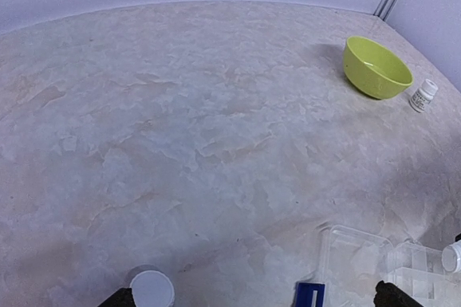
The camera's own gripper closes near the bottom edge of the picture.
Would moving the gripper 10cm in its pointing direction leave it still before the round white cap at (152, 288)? No.
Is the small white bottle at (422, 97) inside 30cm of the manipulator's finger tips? No.
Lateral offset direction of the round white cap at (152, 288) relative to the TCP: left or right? Going by the photo, left.
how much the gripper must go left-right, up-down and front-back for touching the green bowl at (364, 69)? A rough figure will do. Move 14cm to the right, 5cm up and 29cm forward.
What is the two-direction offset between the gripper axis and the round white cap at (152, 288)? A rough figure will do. To center the round white cap at (152, 288) on the tool axis, the gripper moves 6cm to the left and 5cm down.
